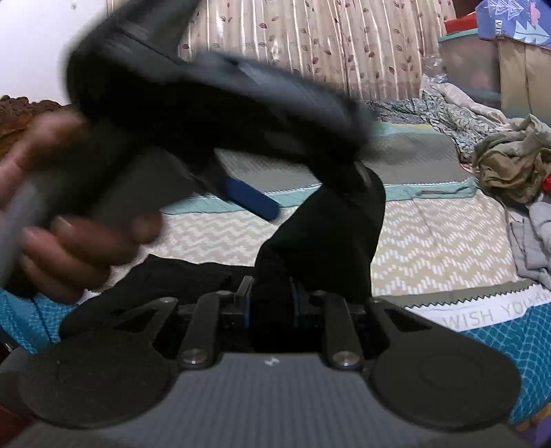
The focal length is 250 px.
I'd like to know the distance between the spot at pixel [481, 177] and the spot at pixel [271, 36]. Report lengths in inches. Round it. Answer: I get 48 in.
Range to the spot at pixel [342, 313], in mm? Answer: I'd say 78 mm.
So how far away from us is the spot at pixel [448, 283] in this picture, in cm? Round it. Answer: Its depth is about 23 cm.
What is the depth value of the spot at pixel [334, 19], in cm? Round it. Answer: Estimated at 103 cm.
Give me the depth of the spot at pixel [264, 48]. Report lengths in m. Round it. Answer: Looks like 1.17 m.
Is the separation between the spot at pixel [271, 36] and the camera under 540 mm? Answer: no
